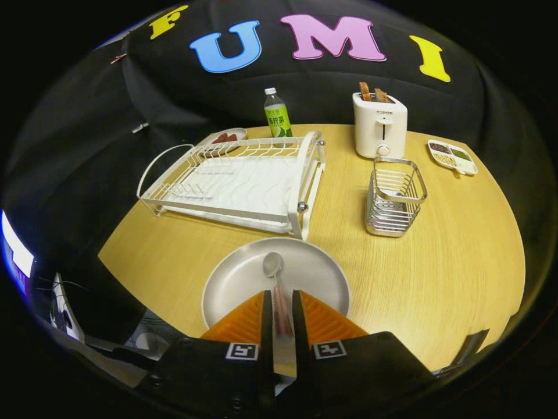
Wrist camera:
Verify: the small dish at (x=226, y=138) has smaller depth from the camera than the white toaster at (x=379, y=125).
nope
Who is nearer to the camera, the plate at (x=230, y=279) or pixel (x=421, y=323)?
pixel (x=421, y=323)
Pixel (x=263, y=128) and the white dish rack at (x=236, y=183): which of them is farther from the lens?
pixel (x=263, y=128)
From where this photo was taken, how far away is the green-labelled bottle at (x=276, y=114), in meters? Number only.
0.442
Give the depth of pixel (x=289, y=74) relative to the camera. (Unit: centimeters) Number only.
53.8
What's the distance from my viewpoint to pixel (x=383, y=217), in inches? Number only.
9.9
